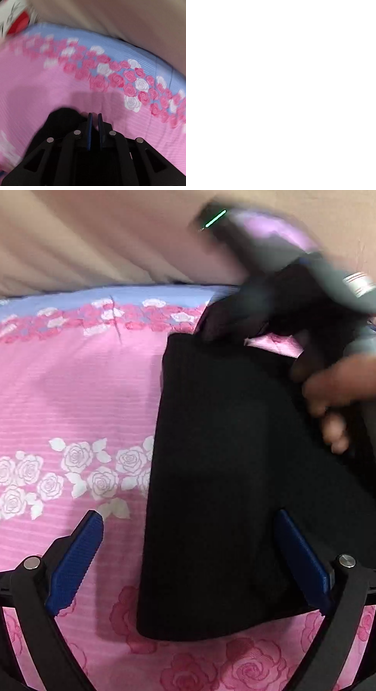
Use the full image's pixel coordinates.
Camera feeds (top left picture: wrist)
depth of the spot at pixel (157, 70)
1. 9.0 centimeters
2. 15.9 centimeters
2
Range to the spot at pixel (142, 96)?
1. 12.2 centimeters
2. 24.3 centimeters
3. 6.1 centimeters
1
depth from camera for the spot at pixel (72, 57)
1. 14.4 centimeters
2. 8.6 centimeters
1
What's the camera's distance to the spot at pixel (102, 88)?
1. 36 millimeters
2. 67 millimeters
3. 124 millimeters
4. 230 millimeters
3
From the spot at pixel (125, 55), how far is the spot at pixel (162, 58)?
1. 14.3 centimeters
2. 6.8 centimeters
1
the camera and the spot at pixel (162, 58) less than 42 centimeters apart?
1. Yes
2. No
1
